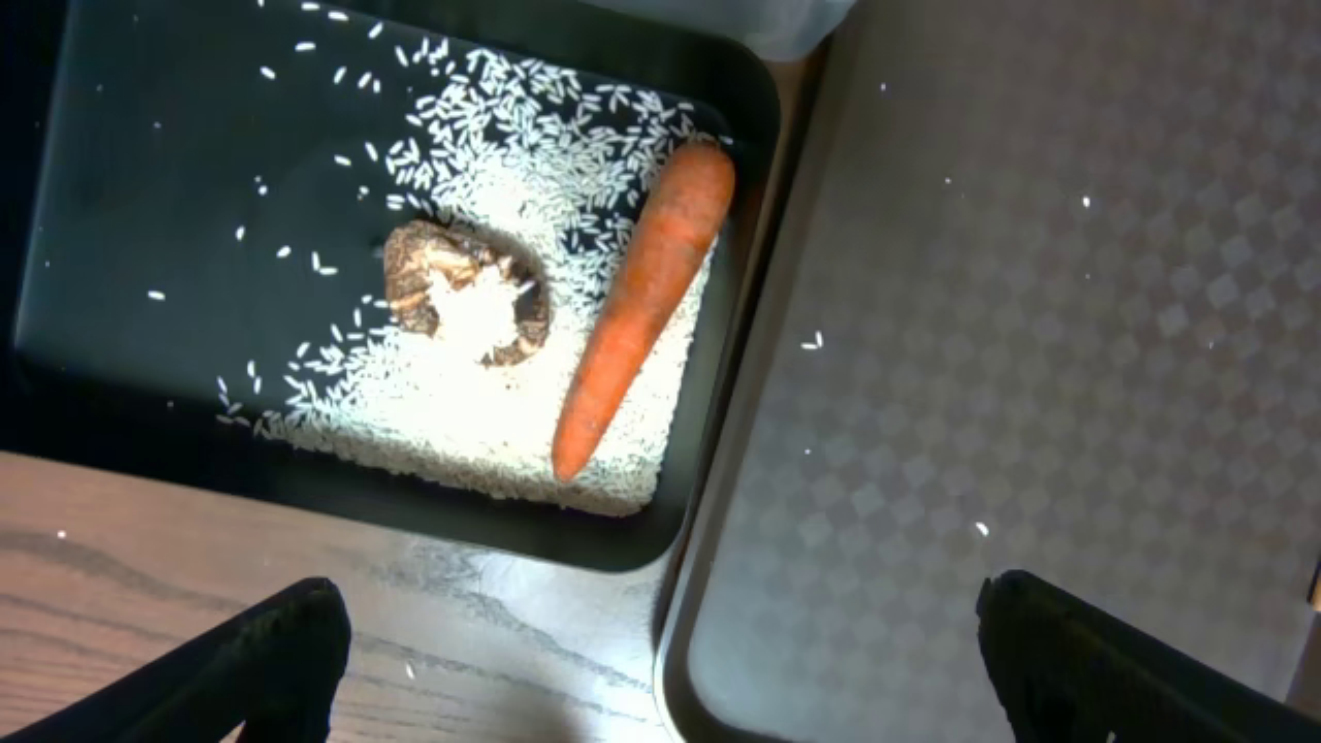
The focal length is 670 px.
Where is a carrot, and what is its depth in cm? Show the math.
Position in the image: (690, 197)
Edge pixels: (570, 477), (712, 145)
Size in pixels = √((712 - 570)² + (477 - 145)²) = 361 px
Physical size ≈ 13.1 cm
Distance = focal length · physical size / size in pixels = 670 · 13.1 / 361 = 24.3 cm
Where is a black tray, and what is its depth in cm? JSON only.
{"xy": [89, 415], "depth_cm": 25.2}
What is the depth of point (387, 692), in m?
0.28
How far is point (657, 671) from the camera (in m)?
0.27
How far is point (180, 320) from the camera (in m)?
0.25
